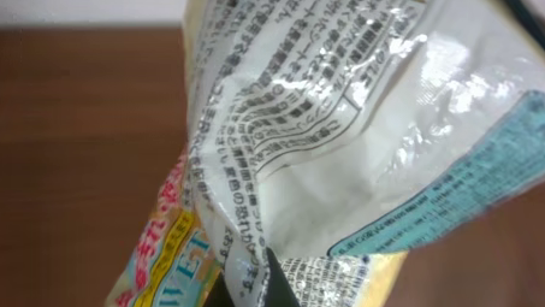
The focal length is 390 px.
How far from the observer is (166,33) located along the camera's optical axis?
50.7 centimetres

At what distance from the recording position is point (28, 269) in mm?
371

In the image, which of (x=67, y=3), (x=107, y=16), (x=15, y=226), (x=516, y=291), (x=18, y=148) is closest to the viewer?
(x=15, y=226)

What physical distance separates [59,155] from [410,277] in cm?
42.5

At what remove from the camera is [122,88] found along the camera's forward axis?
1.517ft

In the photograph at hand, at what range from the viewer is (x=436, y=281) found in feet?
1.59

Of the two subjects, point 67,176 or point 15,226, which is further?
point 67,176

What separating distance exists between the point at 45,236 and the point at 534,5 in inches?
31.75

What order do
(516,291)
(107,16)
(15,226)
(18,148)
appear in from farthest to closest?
(516,291) > (107,16) > (18,148) > (15,226)

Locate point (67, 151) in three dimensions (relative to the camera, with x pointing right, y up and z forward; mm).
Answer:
(-225, 3, 420)

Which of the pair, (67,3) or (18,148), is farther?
(67,3)

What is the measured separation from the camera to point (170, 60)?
1.619ft

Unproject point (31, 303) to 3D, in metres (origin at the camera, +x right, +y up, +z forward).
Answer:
(-0.226, -0.141, 0.362)

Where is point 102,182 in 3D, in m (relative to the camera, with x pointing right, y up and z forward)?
(-0.185, -0.031, 0.418)

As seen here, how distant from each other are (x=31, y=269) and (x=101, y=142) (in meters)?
0.14

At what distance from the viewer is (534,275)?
52.5 cm

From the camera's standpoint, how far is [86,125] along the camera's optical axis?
1.426ft

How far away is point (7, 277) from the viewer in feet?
1.19

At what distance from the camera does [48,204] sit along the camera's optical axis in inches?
15.58

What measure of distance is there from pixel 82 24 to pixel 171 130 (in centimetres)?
18.4

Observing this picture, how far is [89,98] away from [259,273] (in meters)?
0.43
